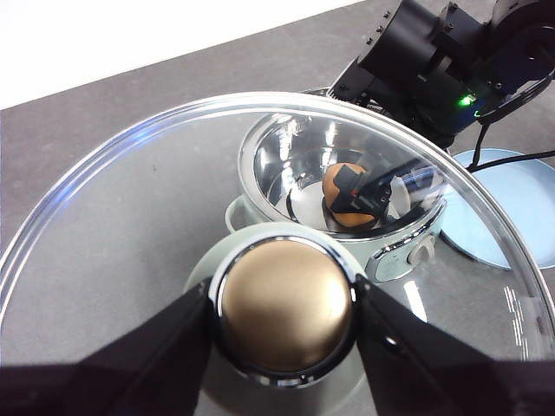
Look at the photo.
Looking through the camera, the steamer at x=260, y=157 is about 17.0 inches away.
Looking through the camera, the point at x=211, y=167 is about 24.6 inches away.
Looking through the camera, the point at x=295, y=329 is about 4.0 inches away.
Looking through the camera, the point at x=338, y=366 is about 4.2 inches away.
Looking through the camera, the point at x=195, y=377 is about 4.1 inches away.
